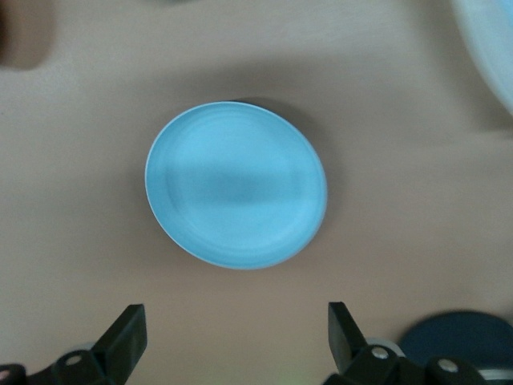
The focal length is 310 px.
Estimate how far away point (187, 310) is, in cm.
46.2
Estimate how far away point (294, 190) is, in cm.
35.4
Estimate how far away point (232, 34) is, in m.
0.298
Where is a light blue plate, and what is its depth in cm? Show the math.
Location: (236, 180)
Endpoints: (171, 121), (300, 249)
Apparent size = √((300 - 171)² + (249 - 121)²) = 182 px
Real size ≈ 20.7 cm
Depth = focal length · real size / apparent size = 310 · 20.7 / 182 = 35.3 cm
